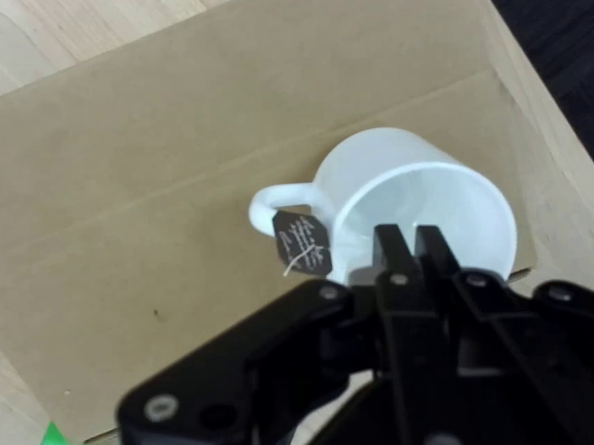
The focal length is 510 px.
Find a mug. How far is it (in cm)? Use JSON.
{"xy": [396, 195], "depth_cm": 28.2}
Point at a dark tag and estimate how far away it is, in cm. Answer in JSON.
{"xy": [302, 232], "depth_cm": 20.8}
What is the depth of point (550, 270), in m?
0.414
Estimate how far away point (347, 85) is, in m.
0.269
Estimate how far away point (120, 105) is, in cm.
26.0
